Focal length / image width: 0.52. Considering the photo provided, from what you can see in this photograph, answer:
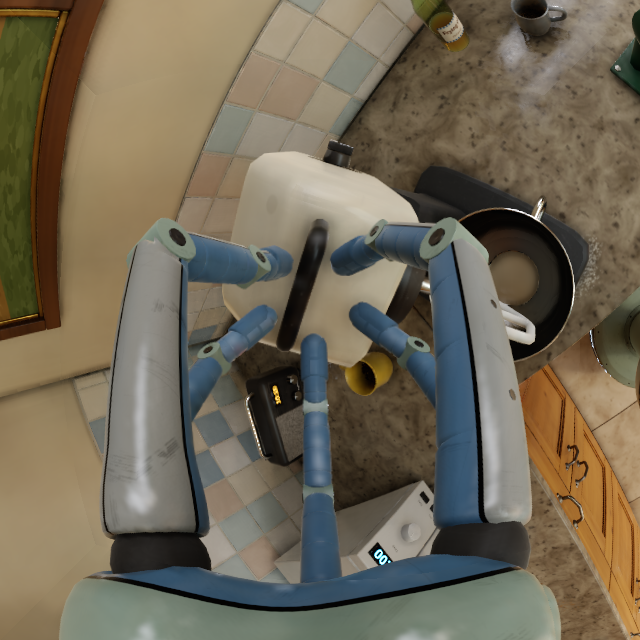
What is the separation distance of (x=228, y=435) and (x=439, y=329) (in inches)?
39.82

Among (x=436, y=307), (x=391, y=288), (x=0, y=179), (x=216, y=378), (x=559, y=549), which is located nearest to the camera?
(x=436, y=307)

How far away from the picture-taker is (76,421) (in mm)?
718

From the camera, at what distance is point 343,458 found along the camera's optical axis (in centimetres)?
88.9

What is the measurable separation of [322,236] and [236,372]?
1.033m

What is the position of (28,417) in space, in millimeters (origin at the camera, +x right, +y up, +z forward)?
(-795, -266, 631)

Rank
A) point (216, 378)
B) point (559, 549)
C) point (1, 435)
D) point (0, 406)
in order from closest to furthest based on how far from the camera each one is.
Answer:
1. point (216, 378)
2. point (559, 549)
3. point (1, 435)
4. point (0, 406)

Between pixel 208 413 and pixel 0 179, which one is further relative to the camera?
pixel 208 413

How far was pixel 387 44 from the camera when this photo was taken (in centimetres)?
50.4

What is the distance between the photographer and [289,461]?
0.833 m

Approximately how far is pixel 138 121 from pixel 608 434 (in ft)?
6.260

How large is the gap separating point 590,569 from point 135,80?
4.273ft

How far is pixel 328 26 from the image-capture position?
16.42 inches

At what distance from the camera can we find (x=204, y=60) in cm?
37.4

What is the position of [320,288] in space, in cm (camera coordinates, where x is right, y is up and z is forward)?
(0.0, 1.9, 20.2)

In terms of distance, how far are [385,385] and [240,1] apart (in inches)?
31.47

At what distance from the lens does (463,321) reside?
0.188 ft

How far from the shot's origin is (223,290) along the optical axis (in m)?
0.254

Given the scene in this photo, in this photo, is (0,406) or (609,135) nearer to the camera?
(609,135)

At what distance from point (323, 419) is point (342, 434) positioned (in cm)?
75.8

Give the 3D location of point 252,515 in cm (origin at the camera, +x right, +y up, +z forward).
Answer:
(-19.4, -56.2, 82.8)

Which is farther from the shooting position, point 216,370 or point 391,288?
point 391,288

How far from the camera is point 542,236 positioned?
1.303 feet
